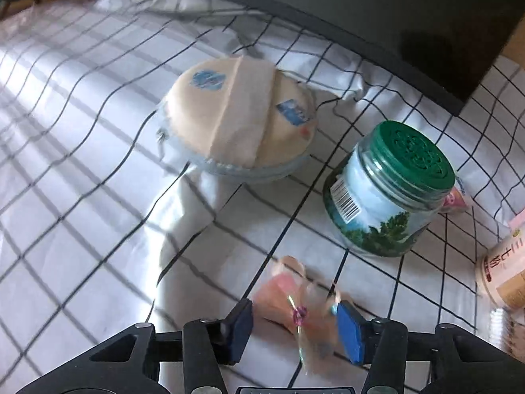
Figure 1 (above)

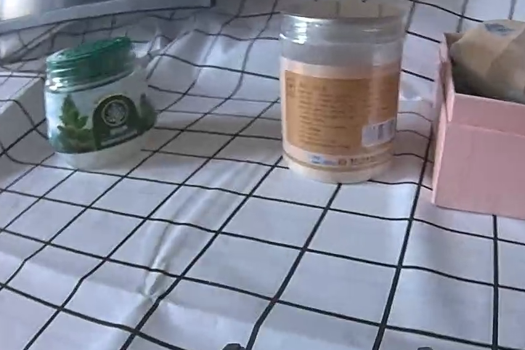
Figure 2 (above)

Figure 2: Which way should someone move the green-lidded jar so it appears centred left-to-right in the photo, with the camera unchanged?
Right.
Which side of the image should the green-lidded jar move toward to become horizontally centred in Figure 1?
Left.
